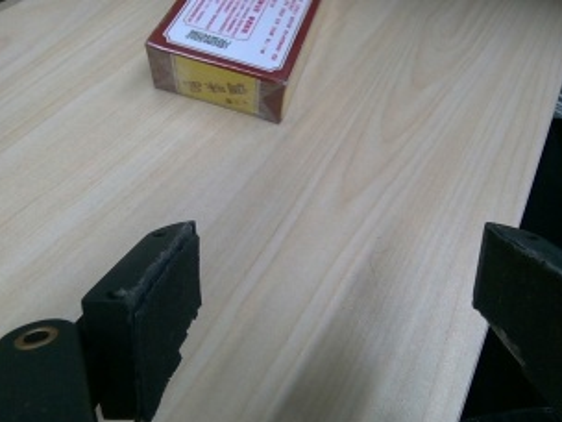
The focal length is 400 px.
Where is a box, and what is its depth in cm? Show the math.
Location: (226, 43)
Opposite edges: (159, 24), (300, 62)
Size in the image = √((300 - 159)² + (62 - 24)²) = 146 px
Real size ≈ 6.0 cm
Depth = focal length × real size / size in the image = 400 × 6.0 / 146 = 16.4 cm
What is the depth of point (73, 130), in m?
0.161
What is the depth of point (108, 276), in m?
0.071
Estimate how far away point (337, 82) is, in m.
0.198
